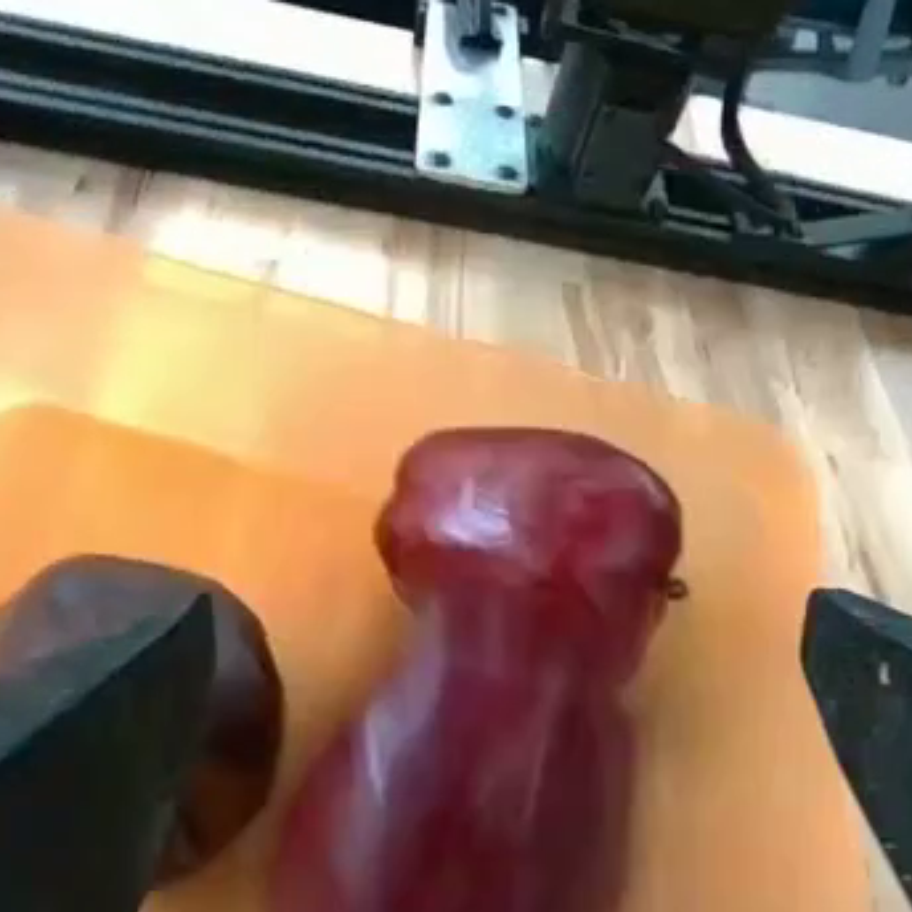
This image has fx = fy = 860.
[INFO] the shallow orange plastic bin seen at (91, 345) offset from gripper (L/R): 13.1 cm to the left.
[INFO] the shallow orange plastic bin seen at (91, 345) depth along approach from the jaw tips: 19.7 cm.
